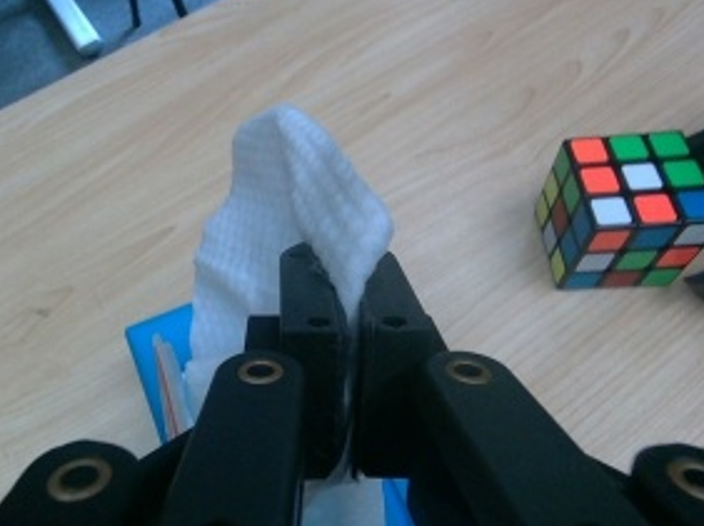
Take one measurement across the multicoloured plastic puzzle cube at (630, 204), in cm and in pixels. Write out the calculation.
Physical size ≈ 7.5 cm
Opposite edges: (628, 136), (633, 286)
Size in pixels = √((633 − 628)² + (286 − 136)²) = 150 px
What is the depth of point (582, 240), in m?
0.25
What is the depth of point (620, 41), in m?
0.38
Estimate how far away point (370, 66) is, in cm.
39.8
